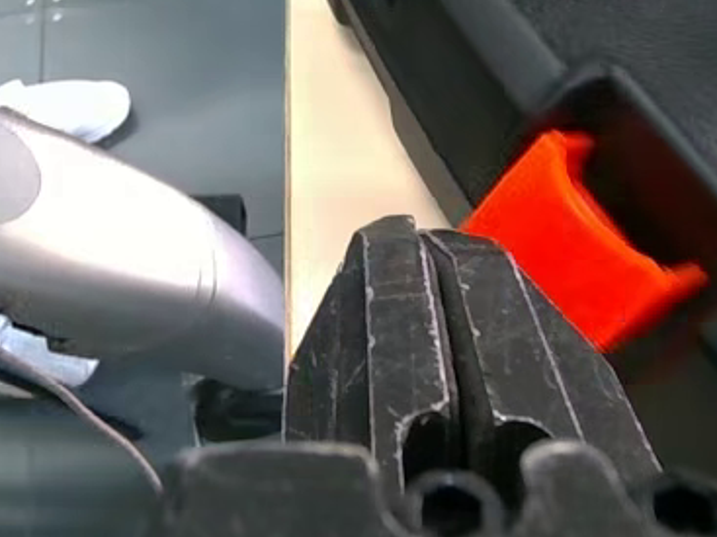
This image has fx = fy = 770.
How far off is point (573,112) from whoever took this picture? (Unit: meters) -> 0.117
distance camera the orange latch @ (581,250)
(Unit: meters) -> 0.113
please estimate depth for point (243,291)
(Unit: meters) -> 0.432
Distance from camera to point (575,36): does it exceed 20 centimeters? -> no
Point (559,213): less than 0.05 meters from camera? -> no
